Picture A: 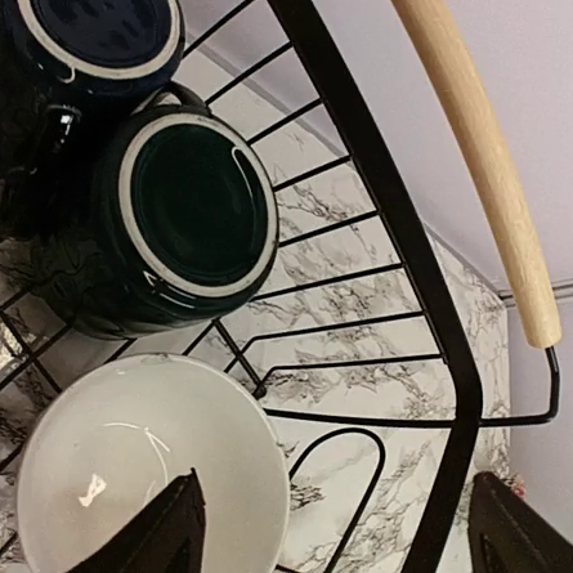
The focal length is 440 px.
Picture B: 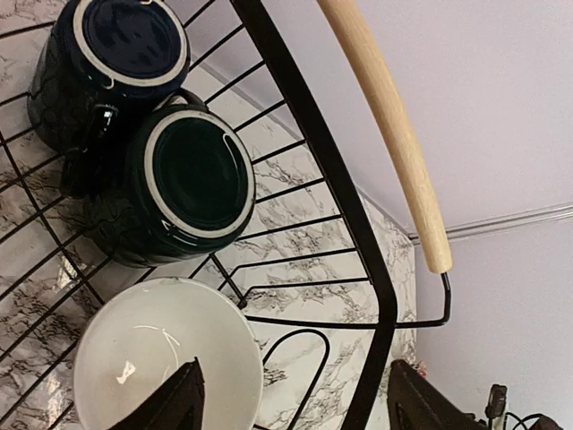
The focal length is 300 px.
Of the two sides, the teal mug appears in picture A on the left.
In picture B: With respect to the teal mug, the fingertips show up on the right side of the frame.
